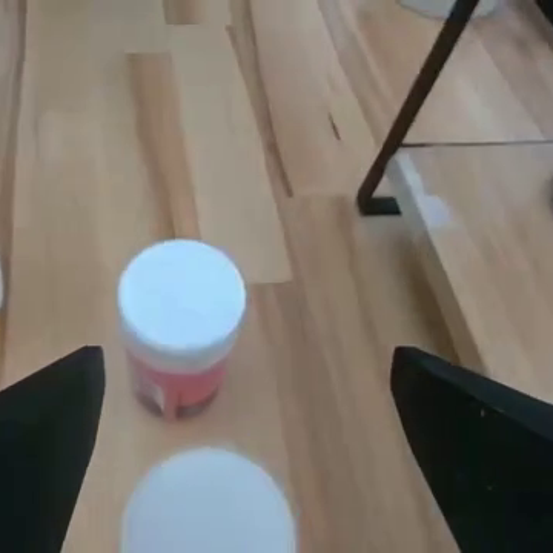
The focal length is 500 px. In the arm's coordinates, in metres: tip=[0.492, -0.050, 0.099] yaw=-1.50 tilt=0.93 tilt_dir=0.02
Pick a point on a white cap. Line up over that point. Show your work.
White cap: at (208, 507)
Spot straight below the gripper: (218, 468)
Gap right in the image ≈ -0.009 m
Gap up in the image ≈ -0.023 m
Image right, in the arm's axes = (cos(yaw), sin(yaw)) = (cos(-1.50), sin(-1.50)) = (0.071, -0.997)
Image up, in the arm's axes = (-sin(yaw), cos(yaw)) = (0.997, 0.071)
Move = gap right × image right + gap up × image up = -0.009 × (0.071, -0.997) + (-0.023) × (0.997, 0.071) = (-0.024, 0.007) m
New position = tip + move = (0.492, -0.050) + (-0.024, 0.007) = (0.468, -0.043) m
Distance to move = √((-0.024)² + 0.007²) = 0.025 m
Lined up to begin with (within 0.02 m)? 0.025 ≥ 0.02, so no
